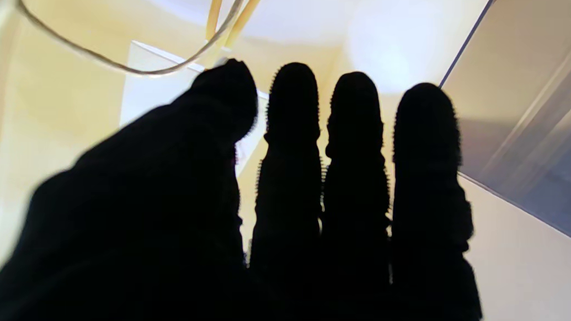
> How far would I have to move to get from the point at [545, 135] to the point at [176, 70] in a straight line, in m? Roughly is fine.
0.53 m
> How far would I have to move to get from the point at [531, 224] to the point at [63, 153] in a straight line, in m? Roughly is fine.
0.74 m
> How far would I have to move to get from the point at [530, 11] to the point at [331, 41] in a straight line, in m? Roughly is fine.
0.26 m
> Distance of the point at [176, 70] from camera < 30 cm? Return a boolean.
false
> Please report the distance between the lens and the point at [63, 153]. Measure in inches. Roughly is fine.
19 in
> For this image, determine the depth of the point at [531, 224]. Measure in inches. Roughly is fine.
18 in
